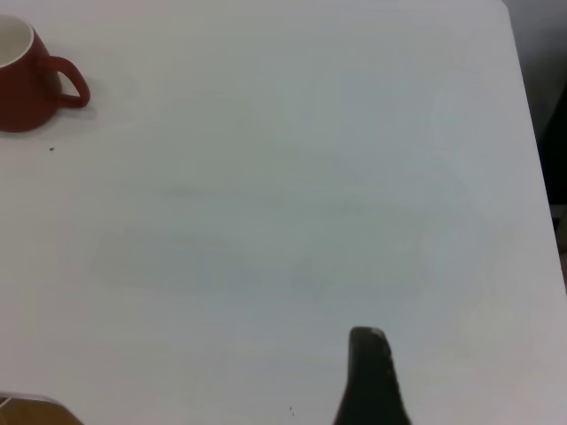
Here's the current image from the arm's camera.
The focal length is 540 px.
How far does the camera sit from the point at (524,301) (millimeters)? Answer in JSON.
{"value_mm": 483}
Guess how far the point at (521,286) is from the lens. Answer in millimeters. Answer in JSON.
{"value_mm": 490}
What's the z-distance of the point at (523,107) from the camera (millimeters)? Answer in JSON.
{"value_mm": 593}
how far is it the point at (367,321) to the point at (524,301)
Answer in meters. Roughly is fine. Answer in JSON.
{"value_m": 0.14}
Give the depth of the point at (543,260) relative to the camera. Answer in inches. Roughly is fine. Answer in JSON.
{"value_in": 20}
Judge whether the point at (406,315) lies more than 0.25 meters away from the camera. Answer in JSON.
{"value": true}
